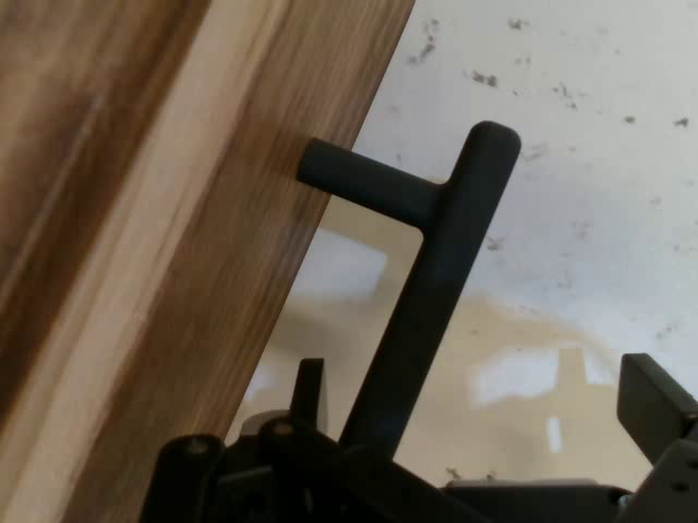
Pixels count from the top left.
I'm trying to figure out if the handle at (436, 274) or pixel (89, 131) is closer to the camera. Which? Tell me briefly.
Going with pixel (89, 131).
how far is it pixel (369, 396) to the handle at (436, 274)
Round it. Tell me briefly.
4 cm or so.
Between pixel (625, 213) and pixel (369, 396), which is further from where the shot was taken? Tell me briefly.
Pixel (625, 213) is the farther one.
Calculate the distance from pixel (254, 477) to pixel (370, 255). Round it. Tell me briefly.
About 14 cm apart.
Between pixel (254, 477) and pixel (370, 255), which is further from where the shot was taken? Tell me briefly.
It's pixel (370, 255).
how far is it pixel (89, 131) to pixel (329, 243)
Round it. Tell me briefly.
About 14 cm.
